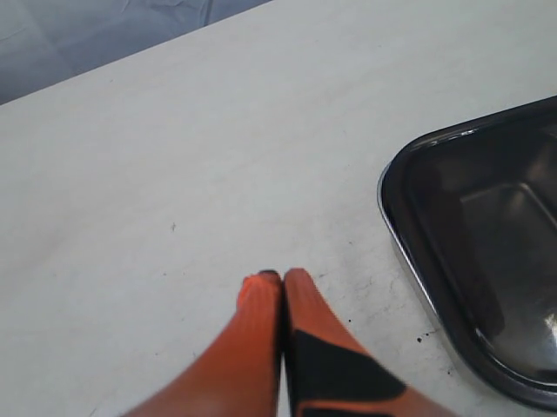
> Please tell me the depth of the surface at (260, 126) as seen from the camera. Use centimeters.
38.1 cm.
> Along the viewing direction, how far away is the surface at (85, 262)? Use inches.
12.8 in.
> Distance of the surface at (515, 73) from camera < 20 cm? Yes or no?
No.
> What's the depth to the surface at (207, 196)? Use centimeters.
34.4 cm.
